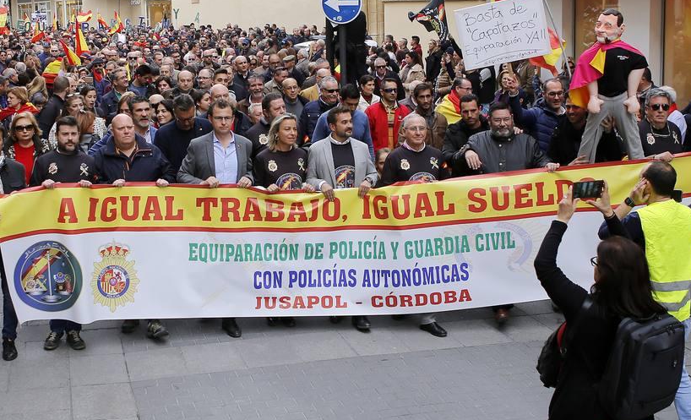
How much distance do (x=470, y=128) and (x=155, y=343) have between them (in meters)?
3.61

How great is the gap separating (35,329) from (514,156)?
433 centimetres

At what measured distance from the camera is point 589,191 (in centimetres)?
503

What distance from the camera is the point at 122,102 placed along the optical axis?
440 inches

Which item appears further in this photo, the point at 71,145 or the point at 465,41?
the point at 465,41

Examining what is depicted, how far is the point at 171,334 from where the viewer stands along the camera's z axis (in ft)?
29.9

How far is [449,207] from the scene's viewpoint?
29.6ft

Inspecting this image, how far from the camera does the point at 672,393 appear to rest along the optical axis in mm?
4701

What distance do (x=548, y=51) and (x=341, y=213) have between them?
2.66m

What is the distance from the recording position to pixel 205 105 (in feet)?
40.2

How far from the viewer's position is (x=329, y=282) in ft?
29.7

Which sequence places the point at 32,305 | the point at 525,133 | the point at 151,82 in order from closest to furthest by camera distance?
the point at 32,305 < the point at 525,133 < the point at 151,82

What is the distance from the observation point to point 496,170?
9.32 metres

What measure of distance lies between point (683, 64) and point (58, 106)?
433 inches

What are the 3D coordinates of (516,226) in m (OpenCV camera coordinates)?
(1.41, 0.14, 9.11)

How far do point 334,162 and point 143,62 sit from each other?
6890 millimetres

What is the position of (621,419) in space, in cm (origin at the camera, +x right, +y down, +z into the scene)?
(115, 87, 462)

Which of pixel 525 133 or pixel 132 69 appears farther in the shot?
pixel 132 69

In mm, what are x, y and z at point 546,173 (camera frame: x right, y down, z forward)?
(1652, -298, 9092)

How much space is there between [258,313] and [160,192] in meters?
1.26

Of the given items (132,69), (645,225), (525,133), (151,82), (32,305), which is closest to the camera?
(645,225)

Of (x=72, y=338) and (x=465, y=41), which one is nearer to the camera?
(x=72, y=338)

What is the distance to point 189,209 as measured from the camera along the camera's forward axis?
8.87 metres
